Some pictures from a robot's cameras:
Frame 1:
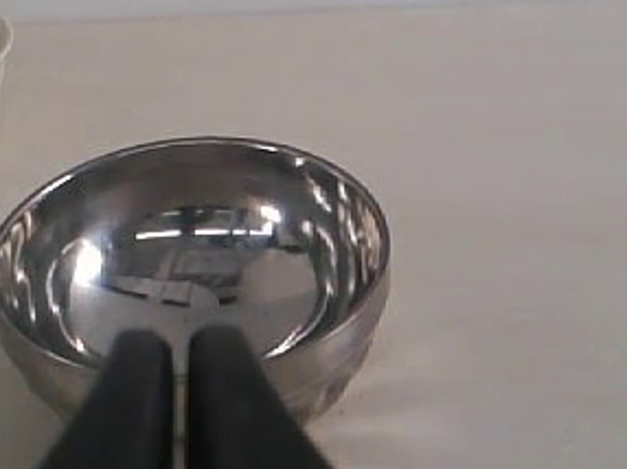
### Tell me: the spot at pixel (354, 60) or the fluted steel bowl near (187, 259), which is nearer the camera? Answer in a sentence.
Checking the spot at pixel (354, 60) against the fluted steel bowl near (187, 259), the one with less depth is the fluted steel bowl near (187, 259).

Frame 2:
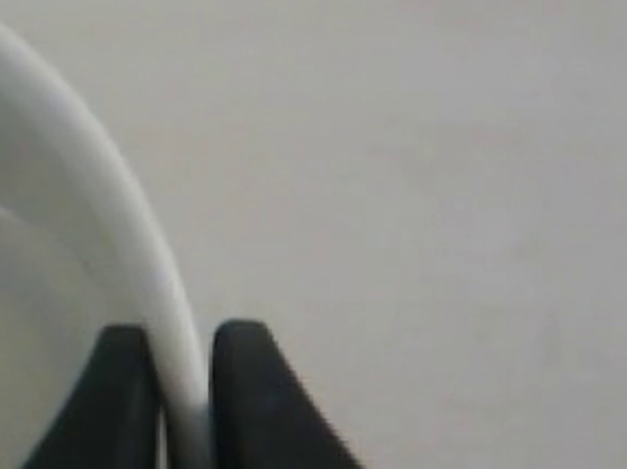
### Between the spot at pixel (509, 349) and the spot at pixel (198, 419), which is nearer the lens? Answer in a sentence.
Between the spot at pixel (198, 419) and the spot at pixel (509, 349), the one more in the foreground is the spot at pixel (198, 419).

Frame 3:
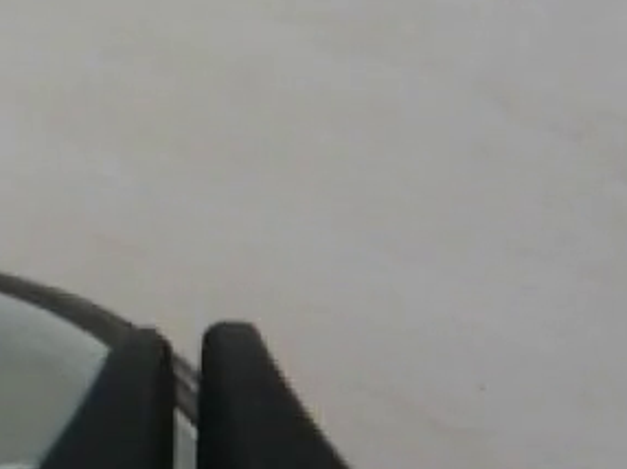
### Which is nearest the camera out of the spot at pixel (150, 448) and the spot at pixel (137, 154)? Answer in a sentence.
Of the spot at pixel (150, 448) and the spot at pixel (137, 154), nearest the camera position is the spot at pixel (150, 448).

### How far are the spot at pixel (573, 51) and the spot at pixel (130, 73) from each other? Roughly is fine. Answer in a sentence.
Taking depth into account, the spot at pixel (573, 51) and the spot at pixel (130, 73) are 0.10 m apart.

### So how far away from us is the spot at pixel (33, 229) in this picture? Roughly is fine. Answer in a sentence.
The camera sees the spot at pixel (33, 229) at a depth of 0.24 m.

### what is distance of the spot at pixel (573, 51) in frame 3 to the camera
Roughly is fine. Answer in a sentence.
The camera is separated from the spot at pixel (573, 51) in frame 3 by 0.24 m.

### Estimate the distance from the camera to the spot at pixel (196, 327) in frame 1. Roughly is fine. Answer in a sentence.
Measured from the camera, the spot at pixel (196, 327) in frame 1 is 0.38 m away.

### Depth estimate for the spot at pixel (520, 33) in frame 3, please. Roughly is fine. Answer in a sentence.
Seen from the camera, the spot at pixel (520, 33) in frame 3 lies at a depth of 0.24 m.

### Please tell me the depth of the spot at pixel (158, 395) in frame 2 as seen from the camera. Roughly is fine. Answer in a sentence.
The spot at pixel (158, 395) in frame 2 lies at roughly 0.10 m from the camera.

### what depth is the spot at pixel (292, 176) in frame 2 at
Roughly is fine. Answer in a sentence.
The camera is separated from the spot at pixel (292, 176) in frame 2 by 0.27 m.

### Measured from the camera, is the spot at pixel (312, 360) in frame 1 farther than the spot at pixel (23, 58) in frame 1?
nope

